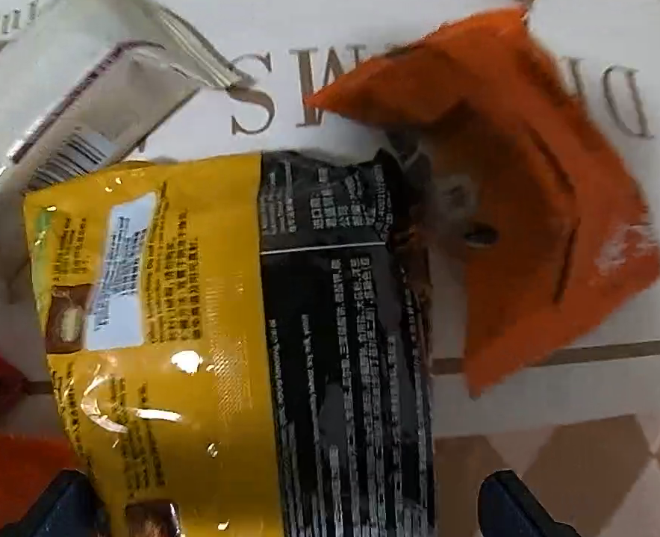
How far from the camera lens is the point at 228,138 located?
198mm

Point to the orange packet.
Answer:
(507, 192)

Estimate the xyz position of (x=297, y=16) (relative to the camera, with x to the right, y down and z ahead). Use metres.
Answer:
(-0.013, -0.130, 0.212)

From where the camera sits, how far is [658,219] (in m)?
0.193

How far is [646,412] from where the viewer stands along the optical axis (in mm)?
183

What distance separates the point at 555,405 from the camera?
0.183 m

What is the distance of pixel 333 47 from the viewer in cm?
20.8

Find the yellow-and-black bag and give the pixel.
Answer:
(246, 402)

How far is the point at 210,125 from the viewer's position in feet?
0.654

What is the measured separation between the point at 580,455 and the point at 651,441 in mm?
48

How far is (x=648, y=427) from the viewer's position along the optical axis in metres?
0.182

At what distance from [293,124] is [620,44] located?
7.91 inches

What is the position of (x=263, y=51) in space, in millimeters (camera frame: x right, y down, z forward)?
(-29, -107, 207)

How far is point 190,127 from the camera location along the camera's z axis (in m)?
0.199
